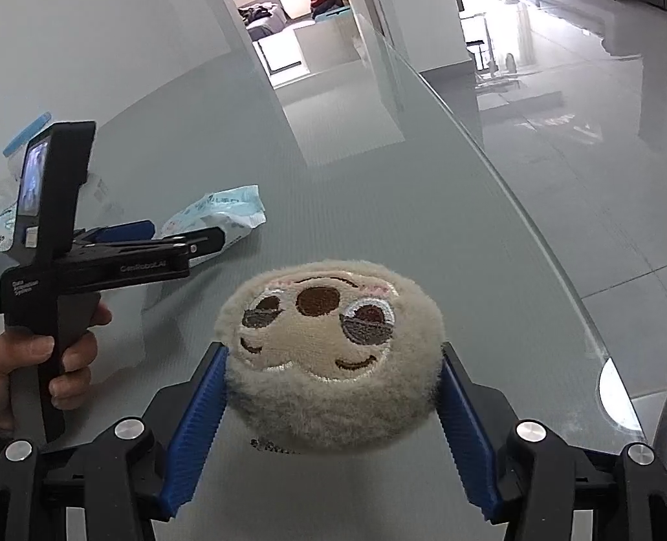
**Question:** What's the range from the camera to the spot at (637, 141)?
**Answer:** Around 1.249 m.

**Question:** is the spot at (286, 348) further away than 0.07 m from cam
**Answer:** Yes.

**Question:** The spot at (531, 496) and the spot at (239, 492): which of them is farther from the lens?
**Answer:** The spot at (239, 492).

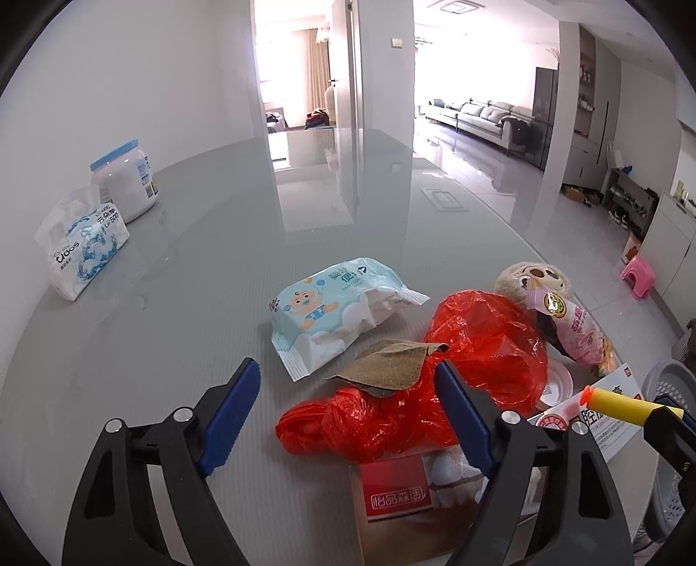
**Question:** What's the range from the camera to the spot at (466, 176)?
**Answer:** Around 2.490 m.

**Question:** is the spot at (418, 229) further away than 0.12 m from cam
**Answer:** Yes.

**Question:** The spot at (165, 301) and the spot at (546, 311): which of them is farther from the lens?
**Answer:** The spot at (165, 301).

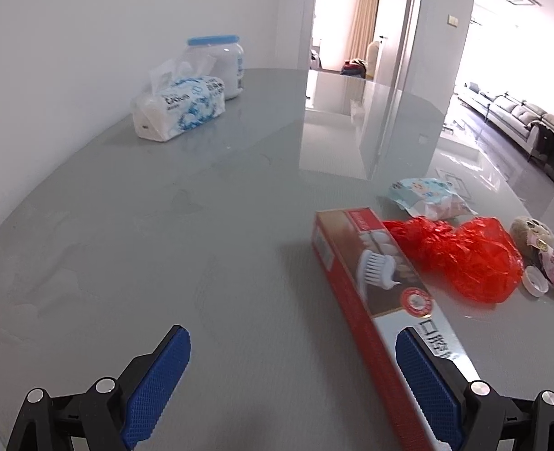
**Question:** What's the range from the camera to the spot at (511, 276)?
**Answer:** Around 0.181 m.

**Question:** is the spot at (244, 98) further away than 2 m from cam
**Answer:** No.

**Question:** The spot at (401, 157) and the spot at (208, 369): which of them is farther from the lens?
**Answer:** The spot at (401, 157).

